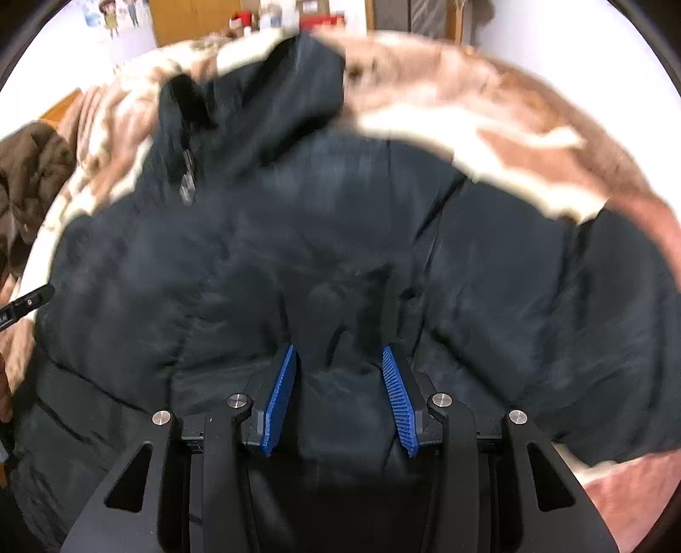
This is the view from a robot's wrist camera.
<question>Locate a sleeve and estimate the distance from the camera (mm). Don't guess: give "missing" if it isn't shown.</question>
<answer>(x=553, y=306), 97 mm</answer>
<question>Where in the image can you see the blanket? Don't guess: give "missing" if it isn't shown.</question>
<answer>(x=531, y=127)</answer>
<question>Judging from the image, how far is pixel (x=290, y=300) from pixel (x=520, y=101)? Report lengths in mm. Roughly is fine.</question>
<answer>510 mm</answer>
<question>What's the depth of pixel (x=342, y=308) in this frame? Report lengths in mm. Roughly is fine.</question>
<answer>122 mm</answer>
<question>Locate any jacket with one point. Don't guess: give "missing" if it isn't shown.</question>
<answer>(x=212, y=264)</answer>
